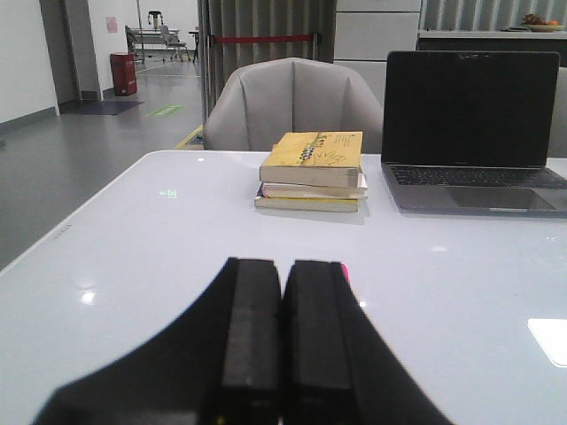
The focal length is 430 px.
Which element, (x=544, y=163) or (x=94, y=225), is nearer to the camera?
(x=94, y=225)

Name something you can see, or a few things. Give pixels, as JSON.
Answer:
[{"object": "pink marker", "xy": [344, 269]}]

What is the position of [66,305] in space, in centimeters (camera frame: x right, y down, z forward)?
(-21.4, 11.0, 43.0)

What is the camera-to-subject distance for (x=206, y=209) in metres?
0.648

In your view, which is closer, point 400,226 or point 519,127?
point 400,226

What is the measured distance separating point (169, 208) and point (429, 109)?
19.48 inches

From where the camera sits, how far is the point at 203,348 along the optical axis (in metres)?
0.076

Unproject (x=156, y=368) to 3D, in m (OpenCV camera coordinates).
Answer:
(-0.020, 0.028, 0.069)

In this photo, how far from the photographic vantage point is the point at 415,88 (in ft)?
2.602

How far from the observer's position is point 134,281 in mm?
469

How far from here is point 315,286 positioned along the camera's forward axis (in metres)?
0.100

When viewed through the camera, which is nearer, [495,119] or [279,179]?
[279,179]

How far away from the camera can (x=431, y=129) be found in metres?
0.808

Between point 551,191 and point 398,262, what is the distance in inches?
13.97

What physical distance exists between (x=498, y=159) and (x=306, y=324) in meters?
0.831

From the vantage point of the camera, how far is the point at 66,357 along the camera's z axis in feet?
1.190

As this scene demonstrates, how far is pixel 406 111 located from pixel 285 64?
18.69 inches

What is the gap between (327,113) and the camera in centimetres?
116.5
